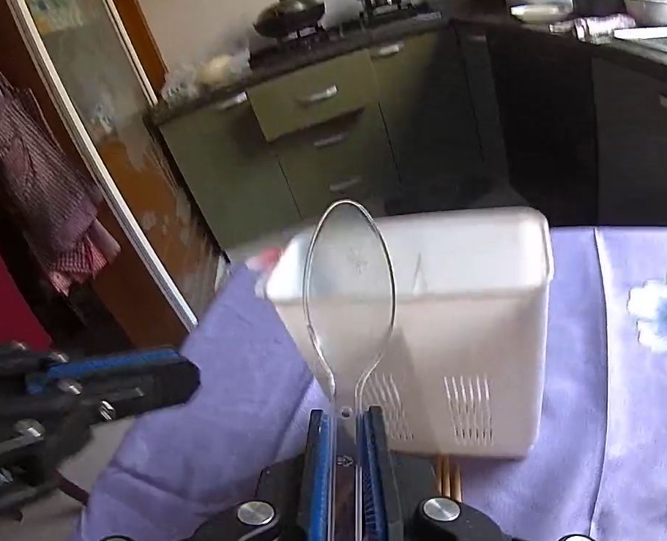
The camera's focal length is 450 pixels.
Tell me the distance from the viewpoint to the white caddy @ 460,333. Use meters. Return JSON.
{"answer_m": 0.203}
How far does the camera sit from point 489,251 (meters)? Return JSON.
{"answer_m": 0.206}
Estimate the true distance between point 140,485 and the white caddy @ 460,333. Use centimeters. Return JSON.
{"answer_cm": 31.3}
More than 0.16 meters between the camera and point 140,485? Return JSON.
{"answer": true}
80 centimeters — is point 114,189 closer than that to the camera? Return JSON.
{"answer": false}
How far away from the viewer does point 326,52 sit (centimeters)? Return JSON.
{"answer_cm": 157.7}
